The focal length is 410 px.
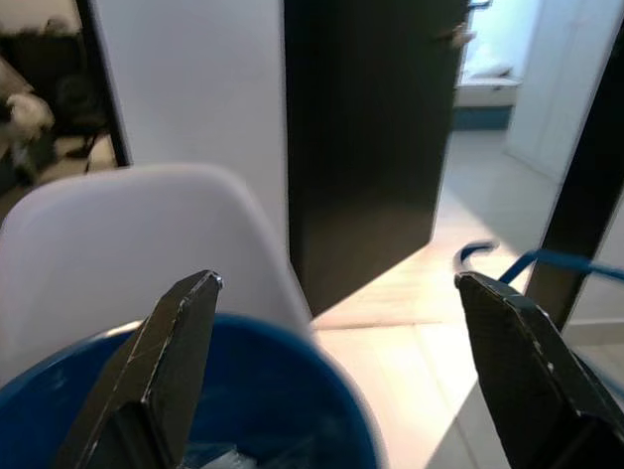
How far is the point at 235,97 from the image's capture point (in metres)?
0.828

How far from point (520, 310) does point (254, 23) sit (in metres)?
0.852

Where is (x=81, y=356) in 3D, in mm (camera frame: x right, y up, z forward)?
(-219, -116, 382)

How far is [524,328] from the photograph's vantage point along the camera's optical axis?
0.080 meters

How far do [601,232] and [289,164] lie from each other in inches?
31.26

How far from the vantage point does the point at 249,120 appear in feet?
2.808

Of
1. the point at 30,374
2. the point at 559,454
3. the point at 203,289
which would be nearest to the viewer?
the point at 559,454

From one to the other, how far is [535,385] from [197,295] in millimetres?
72

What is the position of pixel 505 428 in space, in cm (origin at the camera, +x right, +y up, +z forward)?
(3.9, -3.9, 8.1)

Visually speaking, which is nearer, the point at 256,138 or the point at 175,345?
the point at 175,345

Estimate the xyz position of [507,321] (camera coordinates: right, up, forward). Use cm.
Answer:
(4.1, -1.8, 8.5)

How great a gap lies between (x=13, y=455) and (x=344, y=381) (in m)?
0.294

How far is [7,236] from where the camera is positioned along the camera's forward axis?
41.3 cm

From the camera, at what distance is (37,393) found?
358 mm

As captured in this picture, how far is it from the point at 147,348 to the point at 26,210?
442 mm

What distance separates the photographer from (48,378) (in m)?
0.363

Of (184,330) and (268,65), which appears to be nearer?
(184,330)

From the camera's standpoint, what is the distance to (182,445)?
0.077 m

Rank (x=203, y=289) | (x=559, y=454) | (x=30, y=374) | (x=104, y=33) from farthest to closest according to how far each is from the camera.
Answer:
(x=104, y=33) → (x=30, y=374) → (x=203, y=289) → (x=559, y=454)

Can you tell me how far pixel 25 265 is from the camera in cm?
41.9

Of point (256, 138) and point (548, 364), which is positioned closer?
point (548, 364)

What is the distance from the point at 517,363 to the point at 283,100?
2.868 feet

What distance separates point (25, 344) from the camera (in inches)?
16.41
